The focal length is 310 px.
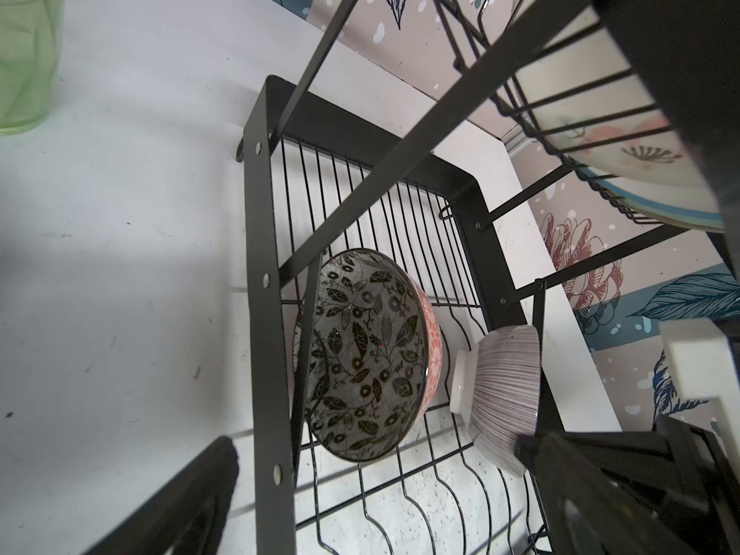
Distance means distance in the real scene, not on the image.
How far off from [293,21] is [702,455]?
548mm

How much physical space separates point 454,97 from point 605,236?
0.715 metres

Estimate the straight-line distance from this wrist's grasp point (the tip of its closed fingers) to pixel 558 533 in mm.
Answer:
50

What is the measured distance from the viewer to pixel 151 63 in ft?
0.859

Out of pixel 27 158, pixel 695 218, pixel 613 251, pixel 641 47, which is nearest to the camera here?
pixel 641 47

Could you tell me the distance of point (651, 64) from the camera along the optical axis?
2.30 inches

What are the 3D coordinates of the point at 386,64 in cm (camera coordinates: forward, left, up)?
(54.7, -3.2, 35.4)

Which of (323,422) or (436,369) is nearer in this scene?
(436,369)

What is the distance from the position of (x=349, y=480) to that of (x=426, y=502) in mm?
78

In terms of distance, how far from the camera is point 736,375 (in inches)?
5.03

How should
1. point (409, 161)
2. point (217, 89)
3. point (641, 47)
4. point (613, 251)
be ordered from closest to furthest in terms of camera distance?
point (641, 47), point (409, 161), point (613, 251), point (217, 89)

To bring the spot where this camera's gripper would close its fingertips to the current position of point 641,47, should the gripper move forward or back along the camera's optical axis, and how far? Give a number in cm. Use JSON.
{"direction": "back", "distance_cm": 3.5}

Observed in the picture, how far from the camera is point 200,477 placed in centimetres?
8.2

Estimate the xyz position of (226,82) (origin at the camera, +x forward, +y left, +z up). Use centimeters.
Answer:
(30.1, 13.5, 17.4)

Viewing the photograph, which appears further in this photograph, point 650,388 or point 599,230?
point 599,230

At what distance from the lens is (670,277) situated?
21.41 inches

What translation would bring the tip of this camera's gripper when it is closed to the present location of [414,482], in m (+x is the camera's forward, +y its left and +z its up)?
(0.165, -0.033, -0.110)

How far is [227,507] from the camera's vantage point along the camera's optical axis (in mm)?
94

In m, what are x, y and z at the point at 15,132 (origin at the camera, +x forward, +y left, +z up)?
(0.193, 0.208, 0.080)

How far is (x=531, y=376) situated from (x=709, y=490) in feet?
0.299

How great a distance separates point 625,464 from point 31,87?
37.8 cm

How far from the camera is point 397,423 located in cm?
18.9

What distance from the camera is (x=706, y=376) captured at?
133mm

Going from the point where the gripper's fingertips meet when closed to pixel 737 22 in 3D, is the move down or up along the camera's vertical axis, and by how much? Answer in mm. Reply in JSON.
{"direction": "up", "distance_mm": 90}

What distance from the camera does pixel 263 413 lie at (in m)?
0.171

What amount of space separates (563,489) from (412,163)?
0.098m
